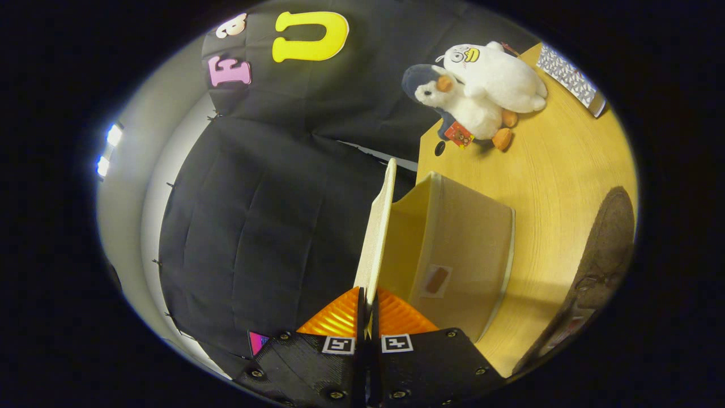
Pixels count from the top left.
Quick one: the storage box located at (452, 244) nearer the lens than the penguin plush located at (459, 107)? True or false? Answer: True
Checking: how far is the spot at pixel (305, 186) from my camera right now? Answer: Approx. 0.894 m
How far off is the spot at pixel (498, 173) from whoever took this picture? Answer: Approx. 0.289 m
closer one? the spot at pixel (508, 122) / the spot at pixel (239, 245) Answer: The spot at pixel (508, 122)
How far from the storage box located at (452, 244) is the penguin plush located at (459, 107)? Answer: Approx. 0.270 m
Which one is deeper in the image, the spot at pixel (414, 161) or the spot at pixel (375, 80)? Answer: The spot at pixel (414, 161)
How far does the spot at pixel (433, 91) lie from the point of view of this shot? Answer: Approx. 0.232 m
